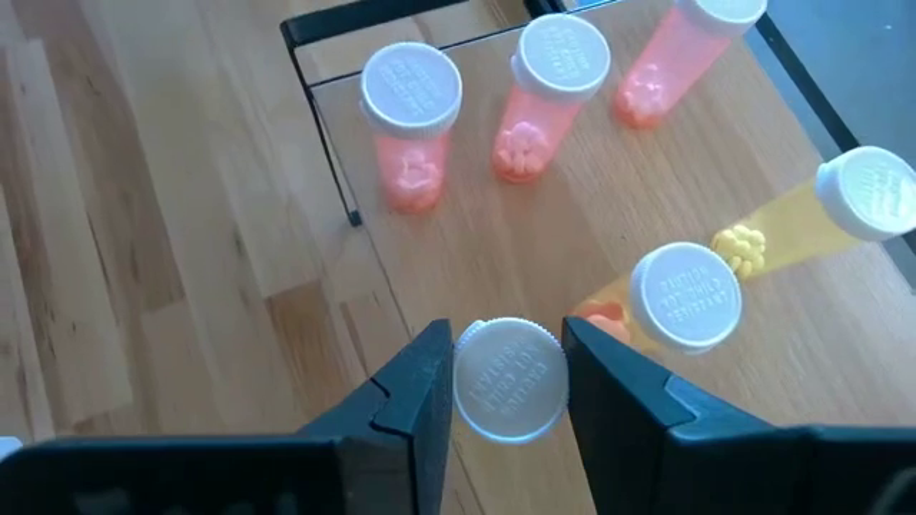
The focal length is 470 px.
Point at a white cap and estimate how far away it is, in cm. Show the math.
Position in the image: (411, 77)
Opposite edges: (361, 90), (461, 90)
Size in the image = 461 - 361 = 100 px
Real size ≈ 2.6 cm
Distance = focal length * real size / size in the image = 470 * 2.6 / 100 = 12.2 cm
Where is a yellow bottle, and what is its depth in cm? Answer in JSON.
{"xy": [848, 208], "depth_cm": 12.6}
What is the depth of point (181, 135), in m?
0.334
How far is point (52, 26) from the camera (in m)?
0.347
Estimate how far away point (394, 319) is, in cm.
31.6
